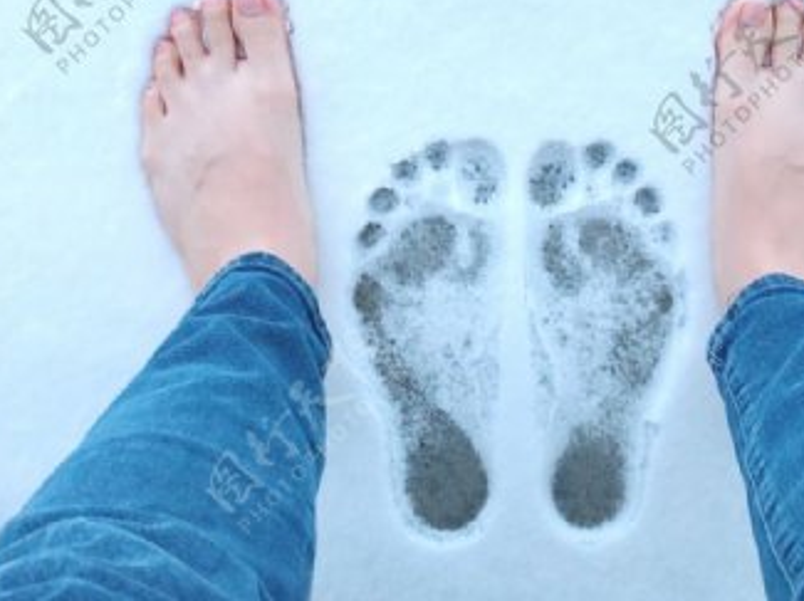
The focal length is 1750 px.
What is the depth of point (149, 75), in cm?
104.5
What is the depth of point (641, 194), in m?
1.05
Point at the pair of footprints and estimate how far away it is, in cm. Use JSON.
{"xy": [567, 320], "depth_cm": 105.3}
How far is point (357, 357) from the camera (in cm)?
104.9
